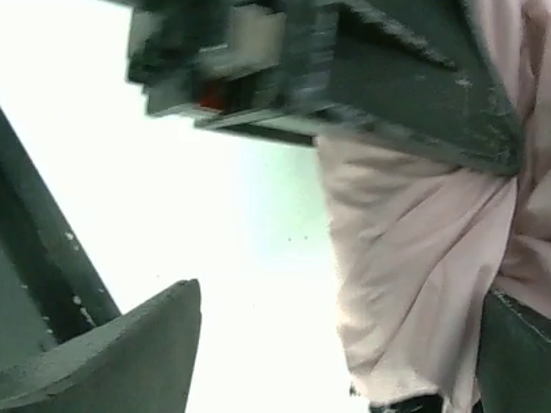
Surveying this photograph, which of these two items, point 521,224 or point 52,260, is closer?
point 521,224

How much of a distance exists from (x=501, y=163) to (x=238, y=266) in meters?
0.126

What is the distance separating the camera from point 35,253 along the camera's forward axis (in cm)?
28.4

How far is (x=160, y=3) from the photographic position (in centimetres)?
11.3

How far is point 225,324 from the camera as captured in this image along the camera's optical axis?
23.9cm

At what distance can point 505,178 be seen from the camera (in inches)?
6.09

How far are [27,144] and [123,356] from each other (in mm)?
210

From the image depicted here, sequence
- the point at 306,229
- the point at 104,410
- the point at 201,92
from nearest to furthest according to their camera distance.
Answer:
the point at 104,410, the point at 201,92, the point at 306,229

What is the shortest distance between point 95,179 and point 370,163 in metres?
0.161

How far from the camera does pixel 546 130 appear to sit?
0.489 feet

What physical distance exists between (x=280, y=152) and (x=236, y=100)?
4.33 inches

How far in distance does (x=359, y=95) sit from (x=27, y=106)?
213mm

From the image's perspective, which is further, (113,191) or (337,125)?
(113,191)

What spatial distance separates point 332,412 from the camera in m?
0.222

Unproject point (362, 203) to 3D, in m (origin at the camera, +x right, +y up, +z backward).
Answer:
(0.025, 0.001, -0.151)

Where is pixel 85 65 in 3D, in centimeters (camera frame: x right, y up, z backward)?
(-8.8, 6.6, -26.0)

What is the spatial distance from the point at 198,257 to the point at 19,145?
0.387ft

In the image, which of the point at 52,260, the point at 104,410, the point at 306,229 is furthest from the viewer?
the point at 52,260

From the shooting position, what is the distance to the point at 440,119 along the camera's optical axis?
0.431ft

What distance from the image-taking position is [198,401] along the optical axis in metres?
0.249

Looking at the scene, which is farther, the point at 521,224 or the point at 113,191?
the point at 113,191

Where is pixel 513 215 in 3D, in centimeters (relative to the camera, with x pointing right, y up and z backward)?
(7.4, -0.3, -15.7)

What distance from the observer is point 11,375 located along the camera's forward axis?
0.086m
